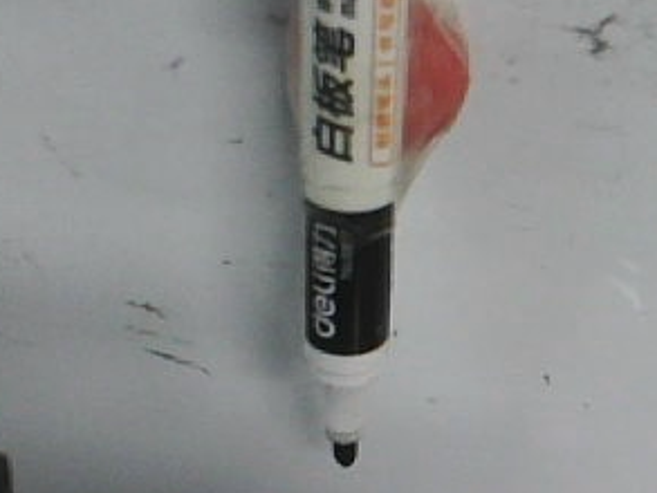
**Question:** Could you check if pixel (377, 386) is closer to the camera than 300 mm? Format: JSON
**Answer:** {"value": true}

**Question:** Is pixel (281, 70) less than 460 mm out from the lens? Format: JSON
**Answer:** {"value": true}

**Question:** If you stretched a string from pixel (489, 205) straight to pixel (232, 106), how long would it be in millimeters? Format: JSON
**Answer:** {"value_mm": 49}

**Question:** Find the depth of pixel (489, 205). (in millimeters) Format: JSON
**Answer:** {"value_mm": 196}

**Question:** What's the camera's distance to pixel (39, 453) in millimeters? Format: JSON
**Answer:** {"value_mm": 249}

**Question:** How far does pixel (232, 106) lie from the point of view of this shot in millimeters? Format: JSON
**Answer:** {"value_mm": 193}

**Question:** Need depth of pixel (321, 52) from the camera. (in millimeters) Format: JSON
**Answer:** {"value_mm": 157}

